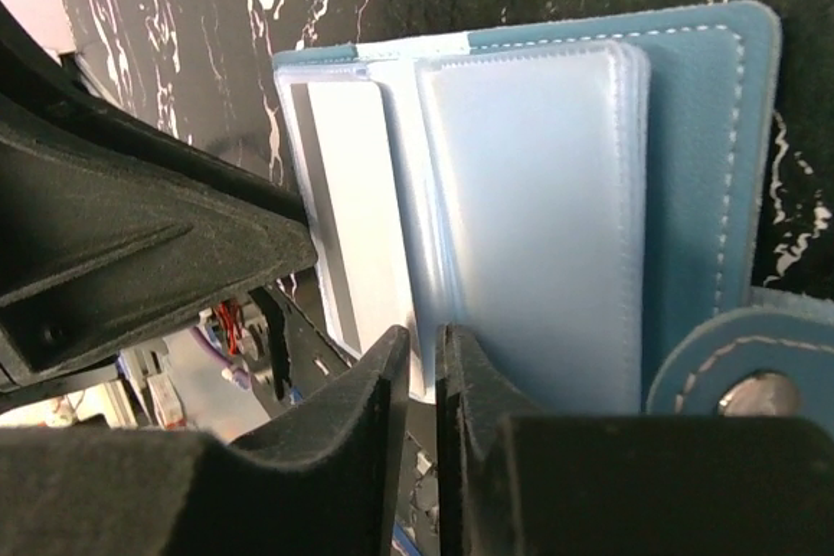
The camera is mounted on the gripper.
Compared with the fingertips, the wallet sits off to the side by 0.025 m right.
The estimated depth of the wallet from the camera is 0.104 m.
